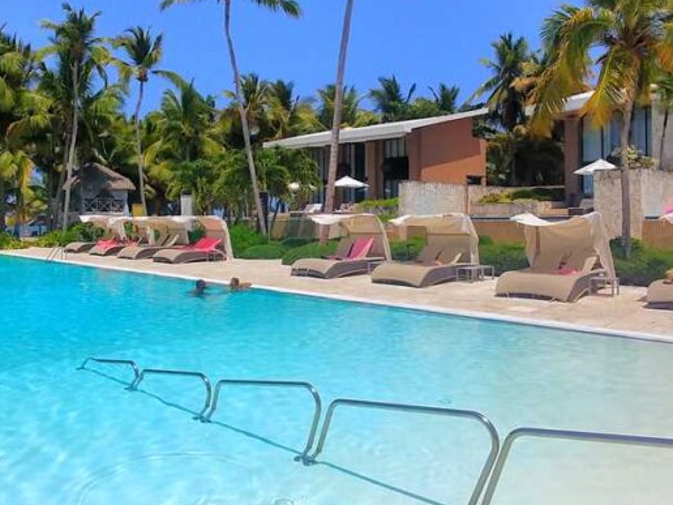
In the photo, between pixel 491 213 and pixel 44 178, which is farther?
pixel 44 178

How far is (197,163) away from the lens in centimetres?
2857

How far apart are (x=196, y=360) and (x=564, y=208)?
58.8ft

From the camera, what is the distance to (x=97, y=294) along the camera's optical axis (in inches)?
622

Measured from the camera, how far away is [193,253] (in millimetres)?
21664

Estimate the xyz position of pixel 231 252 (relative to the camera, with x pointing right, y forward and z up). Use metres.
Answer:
(-3.45, 23.06, 0.02)

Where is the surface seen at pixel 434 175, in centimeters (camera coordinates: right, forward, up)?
(432, 3131, 343)

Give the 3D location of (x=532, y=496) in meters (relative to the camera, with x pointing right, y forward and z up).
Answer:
(1.31, 4.88, -1.62)

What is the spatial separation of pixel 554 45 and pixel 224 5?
12.8 meters

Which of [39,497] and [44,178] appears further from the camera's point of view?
[44,178]

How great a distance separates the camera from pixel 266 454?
577 centimetres

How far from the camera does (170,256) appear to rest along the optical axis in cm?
2136

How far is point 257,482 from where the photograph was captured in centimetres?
522

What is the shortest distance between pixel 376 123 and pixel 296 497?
41737 millimetres

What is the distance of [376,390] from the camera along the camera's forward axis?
7466 millimetres

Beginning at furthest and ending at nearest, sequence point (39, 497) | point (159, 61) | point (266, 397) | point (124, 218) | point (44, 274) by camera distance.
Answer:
point (159, 61) → point (124, 218) → point (44, 274) → point (266, 397) → point (39, 497)

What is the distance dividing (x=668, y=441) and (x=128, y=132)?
38.1 metres

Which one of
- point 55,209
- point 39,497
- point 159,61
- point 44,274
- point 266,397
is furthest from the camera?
point 55,209

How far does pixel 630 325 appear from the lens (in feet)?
33.3

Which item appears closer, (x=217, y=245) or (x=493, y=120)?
(x=217, y=245)

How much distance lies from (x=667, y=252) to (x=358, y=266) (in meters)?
6.71

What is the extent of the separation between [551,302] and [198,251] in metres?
12.6

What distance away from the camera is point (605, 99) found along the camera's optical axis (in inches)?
580
